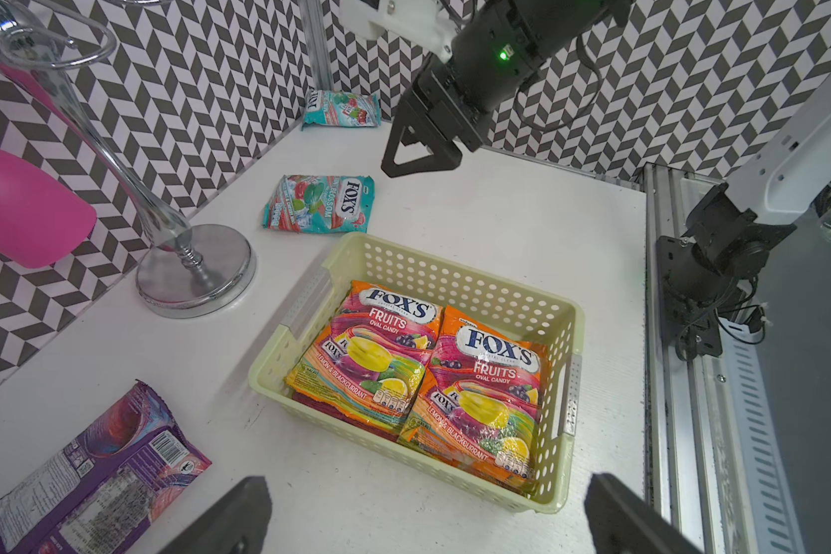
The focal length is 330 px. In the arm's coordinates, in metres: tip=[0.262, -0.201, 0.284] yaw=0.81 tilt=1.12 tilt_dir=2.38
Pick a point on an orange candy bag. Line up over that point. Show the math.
Orange candy bag: at (471, 424)
Where the gripper would land: (409, 539)
Gap right in the image: about 0.056 m
Gap up in the image: about 0.079 m
Image right, in the arm's axes = (cos(yaw), sin(yaw)) = (cos(0.81), sin(0.81)) = (0.689, 0.724)
Image up, in the arm's axes = (-sin(yaw), cos(yaw)) = (-0.724, 0.689)
Move = gap right * image right + gap up * image up = 0.056 * (0.689, 0.724) + 0.079 * (-0.724, 0.689) = (-0.019, 0.095) m
Goal = tip + move = (0.262, -0.201) + (-0.019, 0.095) = (0.243, -0.106) m
Length of the move = sqrt((-0.019)^2 + 0.095^2) = 0.097 m
Already lined up (within 0.02 m)? 0.097 >= 0.02, so no
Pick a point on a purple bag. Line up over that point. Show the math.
Purple bag: at (72, 517)
Where the gripper would land: (409, 539)
Gap right in the image: about -0.298 m
Gap up in the image: about 0.014 m
Image right, in the arm's axes = (cos(yaw), sin(yaw)) = (cos(0.81), sin(0.81)) = (0.689, 0.724)
Image up, in the arm's axes = (-sin(yaw), cos(yaw)) = (-0.724, 0.689)
Move = gap right * image right + gap up * image up = -0.298 * (0.689, 0.724) + 0.014 * (-0.724, 0.689) = (-0.215, -0.206) m
Goal = tip + move = (0.262, -0.201) + (-0.215, -0.206) = (0.047, -0.407) m
Length of the move = sqrt((-0.215)^2 + (-0.206)^2) = 0.298 m
Already lined up (within 0.02 m)? 0.298 >= 0.02, so no
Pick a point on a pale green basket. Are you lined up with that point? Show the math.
Pale green basket: at (524, 312)
Where the gripper would land: (409, 539)
Gap right in the image: about 0.138 m
Gap up in the image: about 0.206 m
Image right, in the arm's axes = (cos(yaw), sin(yaw)) = (cos(0.81), sin(0.81)) = (0.689, 0.724)
Image up, in the arm's axes = (-sin(yaw), cos(yaw)) = (-0.724, 0.689)
Move = gap right * image right + gap up * image up = 0.138 * (0.689, 0.724) + 0.206 * (-0.724, 0.689) = (-0.054, 0.242) m
Goal = tip + move = (0.262, -0.201) + (-0.054, 0.242) = (0.208, 0.041) m
Length of the move = sqrt((-0.054)^2 + 0.242^2) = 0.248 m
Lined up (within 0.02 m)? 0.248 >= 0.02, so no
